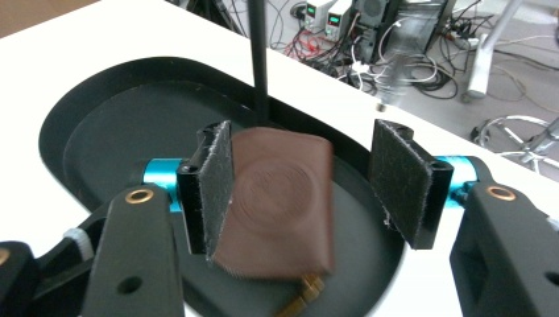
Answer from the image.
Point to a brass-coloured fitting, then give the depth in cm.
(x=303, y=293), 17.1 cm
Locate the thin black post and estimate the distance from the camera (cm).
(x=259, y=57), 19.8 cm
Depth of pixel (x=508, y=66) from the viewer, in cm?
About 140.8 cm from the camera.
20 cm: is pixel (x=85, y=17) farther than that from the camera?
yep
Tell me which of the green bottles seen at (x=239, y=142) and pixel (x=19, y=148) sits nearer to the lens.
The camera can't see the green bottles from here.
